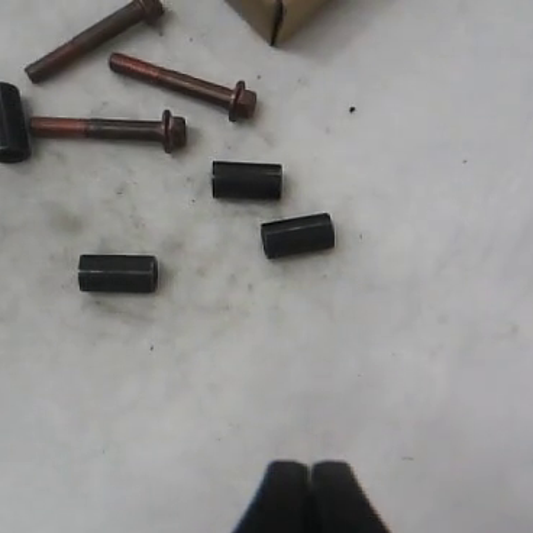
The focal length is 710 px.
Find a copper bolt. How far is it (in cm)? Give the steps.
Location: (168, 131)
Edges: (31, 131), (186, 131)
Span in pixels = 186 − 31 = 155 px
Real span ≈ 7.4 cm
Depth = focal length × real span / span in pixels = 710 × 7.4 / 155 = 33.9 cm
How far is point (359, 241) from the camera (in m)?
0.359
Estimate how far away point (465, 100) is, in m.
0.375
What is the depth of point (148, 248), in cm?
34.7
